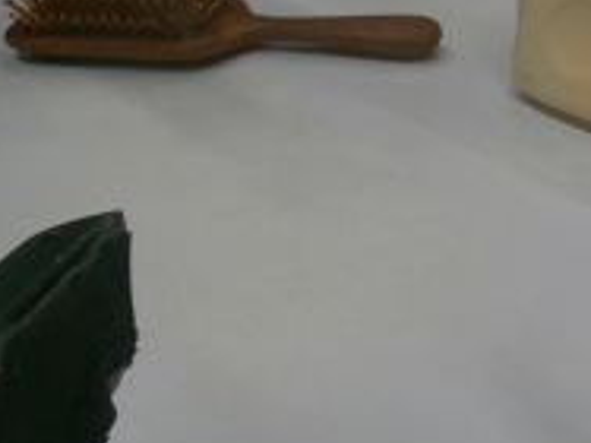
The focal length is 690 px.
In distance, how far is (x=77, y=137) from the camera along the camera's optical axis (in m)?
0.33

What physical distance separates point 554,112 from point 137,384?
0.717ft

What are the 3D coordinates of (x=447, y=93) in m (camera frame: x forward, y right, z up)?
(0.330, 0.074, 0.063)

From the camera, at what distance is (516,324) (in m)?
0.21

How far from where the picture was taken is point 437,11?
41.7 cm

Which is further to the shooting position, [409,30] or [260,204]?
[409,30]

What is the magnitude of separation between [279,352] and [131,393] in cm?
4.4

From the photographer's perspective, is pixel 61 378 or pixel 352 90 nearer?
pixel 61 378

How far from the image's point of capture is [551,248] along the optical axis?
23.5 cm

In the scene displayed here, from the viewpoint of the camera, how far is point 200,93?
350mm

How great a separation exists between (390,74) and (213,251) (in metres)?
0.15

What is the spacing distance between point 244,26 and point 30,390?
32.7 centimetres

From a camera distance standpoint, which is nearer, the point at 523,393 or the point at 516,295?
the point at 523,393

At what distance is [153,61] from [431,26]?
0.15m

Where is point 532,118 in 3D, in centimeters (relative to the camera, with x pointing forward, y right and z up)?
(30.5, 10.9, 4.7)

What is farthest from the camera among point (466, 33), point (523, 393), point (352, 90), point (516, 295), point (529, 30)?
point (466, 33)

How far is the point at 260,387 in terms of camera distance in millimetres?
199

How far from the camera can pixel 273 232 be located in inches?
10.09

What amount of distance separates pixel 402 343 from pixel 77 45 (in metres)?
0.26

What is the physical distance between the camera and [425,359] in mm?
201

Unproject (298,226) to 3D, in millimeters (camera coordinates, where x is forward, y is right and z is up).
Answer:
(257, 2, -2)

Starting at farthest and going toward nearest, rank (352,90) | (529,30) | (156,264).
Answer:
(352,90) → (529,30) → (156,264)

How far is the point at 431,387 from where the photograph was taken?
19.3cm
